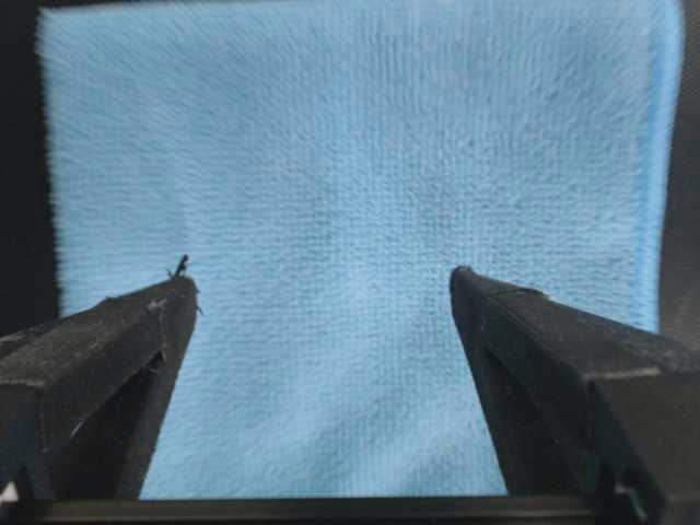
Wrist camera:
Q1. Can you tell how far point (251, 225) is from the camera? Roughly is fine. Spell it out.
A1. Eighteen centimetres.

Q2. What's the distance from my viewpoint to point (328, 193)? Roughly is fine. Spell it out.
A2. Eighteen centimetres.

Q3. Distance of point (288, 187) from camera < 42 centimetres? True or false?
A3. True.

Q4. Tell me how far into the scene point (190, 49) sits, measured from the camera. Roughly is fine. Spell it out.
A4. Eighteen centimetres.

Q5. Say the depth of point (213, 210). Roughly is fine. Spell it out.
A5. Eighteen centimetres.

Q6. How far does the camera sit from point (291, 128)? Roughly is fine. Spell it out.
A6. Eighteen centimetres.

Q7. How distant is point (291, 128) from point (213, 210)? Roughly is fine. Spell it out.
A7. Three centimetres.

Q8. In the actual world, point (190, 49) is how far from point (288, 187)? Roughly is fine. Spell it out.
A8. Four centimetres.

